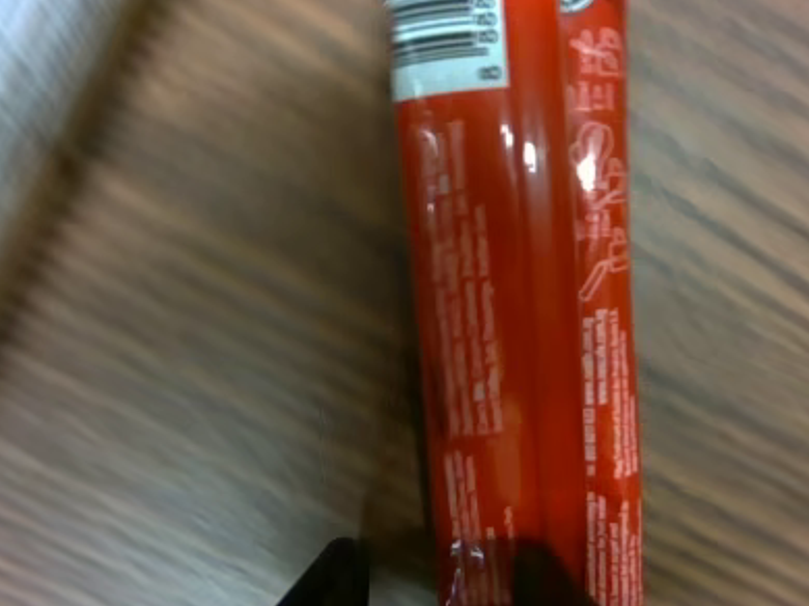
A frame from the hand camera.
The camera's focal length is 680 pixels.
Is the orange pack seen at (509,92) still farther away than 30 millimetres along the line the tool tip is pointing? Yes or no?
no
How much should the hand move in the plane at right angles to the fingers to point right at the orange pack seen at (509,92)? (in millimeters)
right 8 millimetres, up 63 millimetres
